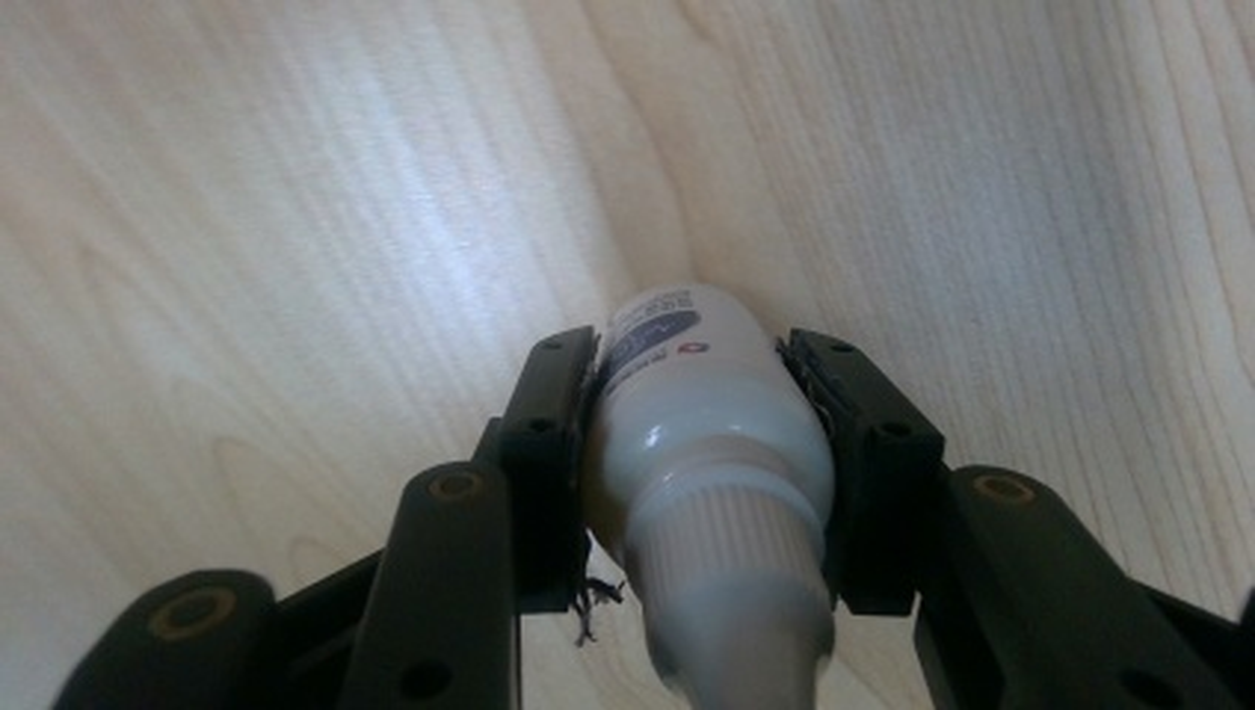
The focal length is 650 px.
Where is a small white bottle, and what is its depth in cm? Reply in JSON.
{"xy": [708, 460], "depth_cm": 7.0}
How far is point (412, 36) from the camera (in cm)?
11.5
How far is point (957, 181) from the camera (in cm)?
12.0
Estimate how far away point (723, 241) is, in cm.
12.6
